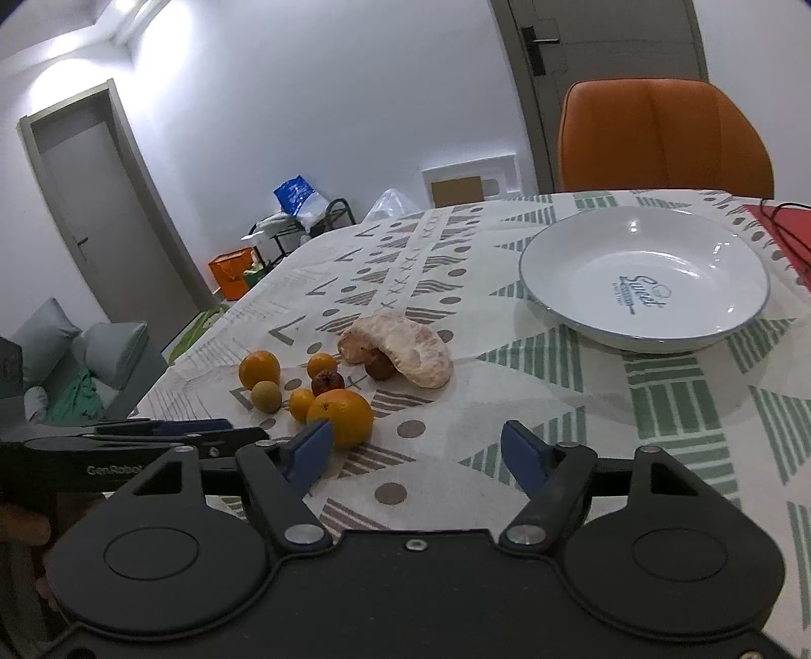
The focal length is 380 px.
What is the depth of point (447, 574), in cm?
4.8
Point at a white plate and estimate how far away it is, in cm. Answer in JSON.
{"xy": [640, 280], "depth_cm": 27.8}
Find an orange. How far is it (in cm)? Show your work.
Position in the image: (344, 408)
Endpoints: (319, 395), (367, 439)
Apparent size = sqrt((367 - 319)^2 + (439 - 395)^2) = 65 px
Real size: about 4.2 cm
Distance = focal length * real size / apparent size = 380 * 4.2 / 65 = 24.6 cm
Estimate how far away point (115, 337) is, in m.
1.307
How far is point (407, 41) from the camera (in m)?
1.308
